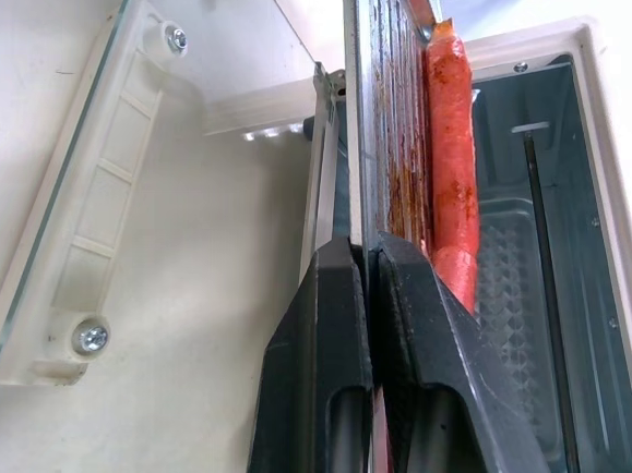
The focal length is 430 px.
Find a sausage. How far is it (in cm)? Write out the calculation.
Position in the image: (449, 75)
Opposite edges: (431, 166), (475, 165)
Apparent size = √((475 − 431)² + (166 − 165)²) = 44 px
Real size ≈ 1.6 cm
Distance = focal length × real size ÷ apparent size = 430 × 1.6 ÷ 44 = 15.6 cm
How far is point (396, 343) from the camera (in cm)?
6.4
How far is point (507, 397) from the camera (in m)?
0.058
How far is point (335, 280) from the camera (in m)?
0.072
